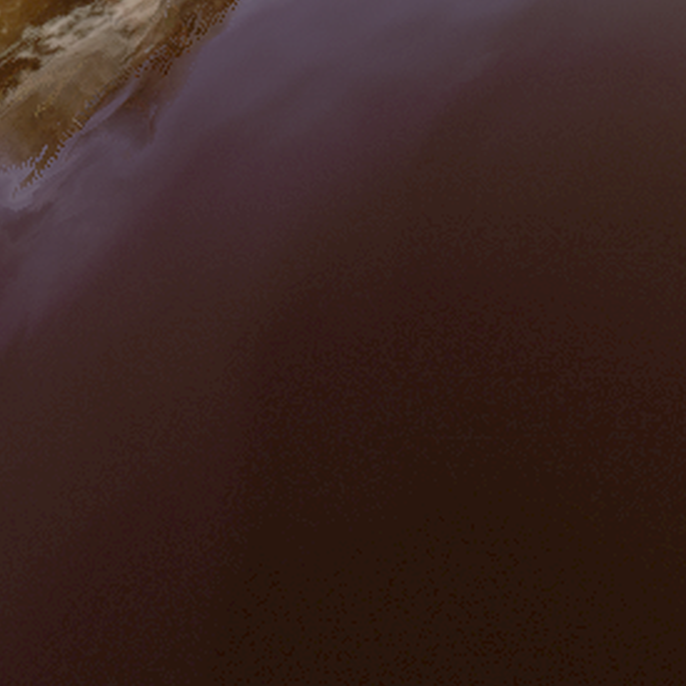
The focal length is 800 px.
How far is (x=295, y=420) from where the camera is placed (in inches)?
132

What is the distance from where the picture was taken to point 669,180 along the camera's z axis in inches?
131

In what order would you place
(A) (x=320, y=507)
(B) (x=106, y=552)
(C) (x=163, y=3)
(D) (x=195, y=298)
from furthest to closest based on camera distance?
1. (C) (x=163, y=3)
2. (D) (x=195, y=298)
3. (B) (x=106, y=552)
4. (A) (x=320, y=507)

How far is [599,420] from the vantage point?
2.70 metres

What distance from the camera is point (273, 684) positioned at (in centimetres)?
261

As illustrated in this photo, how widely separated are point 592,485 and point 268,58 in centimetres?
451

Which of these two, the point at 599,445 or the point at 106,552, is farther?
the point at 106,552

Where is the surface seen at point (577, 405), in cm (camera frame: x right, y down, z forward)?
(85, 22, 278)

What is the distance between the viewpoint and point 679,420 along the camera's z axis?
8.41ft

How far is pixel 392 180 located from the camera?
4227 mm

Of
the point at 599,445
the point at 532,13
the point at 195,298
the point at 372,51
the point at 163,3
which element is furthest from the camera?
the point at 163,3

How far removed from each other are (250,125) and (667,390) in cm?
356

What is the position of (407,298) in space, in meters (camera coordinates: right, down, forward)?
(0.31, -0.21, 3.56)

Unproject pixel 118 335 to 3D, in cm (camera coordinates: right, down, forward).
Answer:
(-111, -5, 431)

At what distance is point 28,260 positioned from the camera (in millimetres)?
5283

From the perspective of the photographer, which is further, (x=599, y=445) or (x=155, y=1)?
(x=155, y=1)

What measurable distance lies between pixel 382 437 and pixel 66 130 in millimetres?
4616

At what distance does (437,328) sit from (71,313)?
7.47 ft

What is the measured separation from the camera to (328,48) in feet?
18.7

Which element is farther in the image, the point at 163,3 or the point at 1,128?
the point at 163,3

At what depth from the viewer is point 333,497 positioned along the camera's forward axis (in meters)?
3.00

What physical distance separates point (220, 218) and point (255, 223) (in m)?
0.29

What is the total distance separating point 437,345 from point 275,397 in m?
0.74
